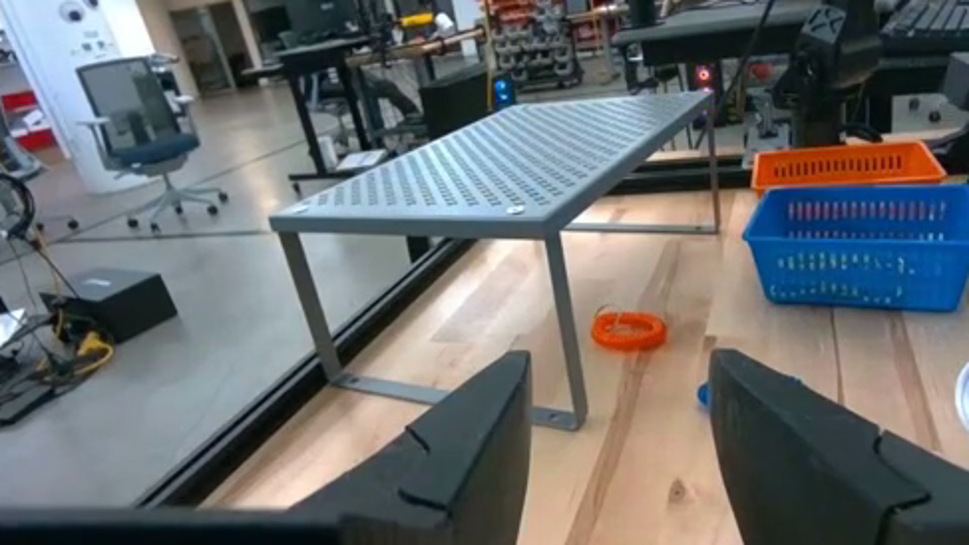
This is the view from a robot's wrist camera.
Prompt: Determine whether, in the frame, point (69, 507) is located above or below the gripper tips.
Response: Below.

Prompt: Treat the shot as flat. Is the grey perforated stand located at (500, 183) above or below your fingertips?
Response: Above.

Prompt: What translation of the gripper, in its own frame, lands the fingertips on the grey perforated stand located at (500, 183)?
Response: Left: 5.2 cm, down: 3.9 cm, forward: 30.5 cm.

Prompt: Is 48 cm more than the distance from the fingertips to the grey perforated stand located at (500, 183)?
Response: Yes.

